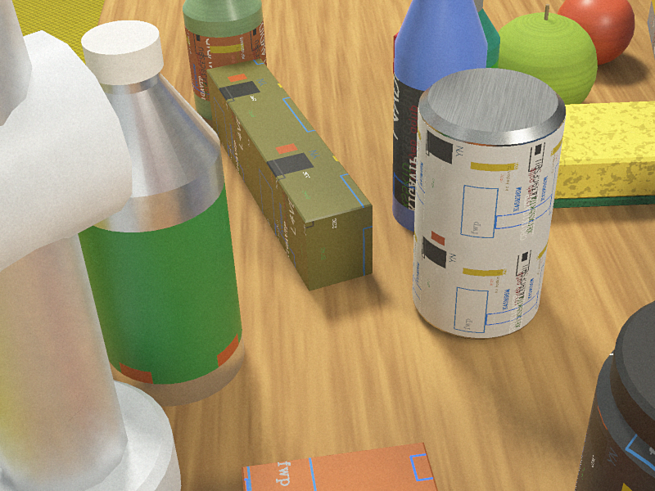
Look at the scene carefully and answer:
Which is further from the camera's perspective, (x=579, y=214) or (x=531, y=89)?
(x=579, y=214)

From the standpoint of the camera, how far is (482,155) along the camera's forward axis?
407mm

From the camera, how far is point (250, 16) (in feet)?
2.027

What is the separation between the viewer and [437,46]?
18.83 inches

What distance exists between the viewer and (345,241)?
500 millimetres

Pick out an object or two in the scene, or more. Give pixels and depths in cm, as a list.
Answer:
- box [291,175]: 51.6 cm
- can [484,200]: 42.1 cm

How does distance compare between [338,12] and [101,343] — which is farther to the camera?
[338,12]

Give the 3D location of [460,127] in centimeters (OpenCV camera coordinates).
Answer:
(5.7, -5.1, 40.8)

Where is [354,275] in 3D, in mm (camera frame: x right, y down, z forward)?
(15, 16, 517)

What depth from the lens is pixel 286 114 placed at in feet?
1.865

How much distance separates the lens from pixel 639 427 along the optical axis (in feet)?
0.956

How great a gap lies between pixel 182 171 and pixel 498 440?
18.5 centimetres

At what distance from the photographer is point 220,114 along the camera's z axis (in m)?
0.611

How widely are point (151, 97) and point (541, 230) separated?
0.191m

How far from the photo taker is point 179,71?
717 millimetres

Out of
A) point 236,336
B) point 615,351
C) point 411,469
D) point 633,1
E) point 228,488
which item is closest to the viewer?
point 615,351

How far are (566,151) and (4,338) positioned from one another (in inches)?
13.90

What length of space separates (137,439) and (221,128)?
0.279 meters
